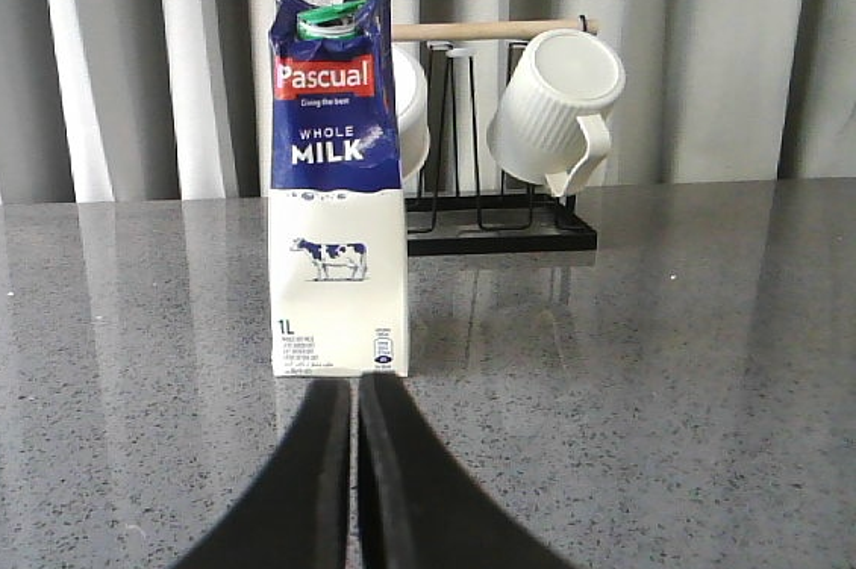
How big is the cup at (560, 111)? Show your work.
True size ≈ 12.0 cm
Edge pixels: (527, 182), (596, 38)
Size in the image = √((596 - 527)² + (182 - 38)²) = 160 px
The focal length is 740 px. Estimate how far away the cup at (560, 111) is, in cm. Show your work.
Depth = focal length · true size / size in the image = 740 · 12.0 / 160 = 55.5 cm
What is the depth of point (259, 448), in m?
0.352
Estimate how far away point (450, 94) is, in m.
0.727
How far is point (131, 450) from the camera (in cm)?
35.3
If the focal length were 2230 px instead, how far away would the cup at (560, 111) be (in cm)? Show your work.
Depth = focal length · true size / size in the image = 2230 · 12.0 / 160 = 167.2 cm
